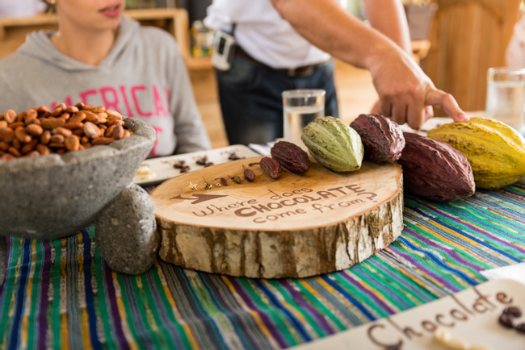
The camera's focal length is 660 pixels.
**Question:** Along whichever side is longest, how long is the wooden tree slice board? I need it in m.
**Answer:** Approx. 0.36 m.

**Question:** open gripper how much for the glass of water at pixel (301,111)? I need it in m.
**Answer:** Approx. 0.09 m.

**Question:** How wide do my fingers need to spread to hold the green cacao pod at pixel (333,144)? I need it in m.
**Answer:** Approx. 0.08 m.

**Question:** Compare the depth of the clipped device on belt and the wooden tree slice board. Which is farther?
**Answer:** The clipped device on belt.

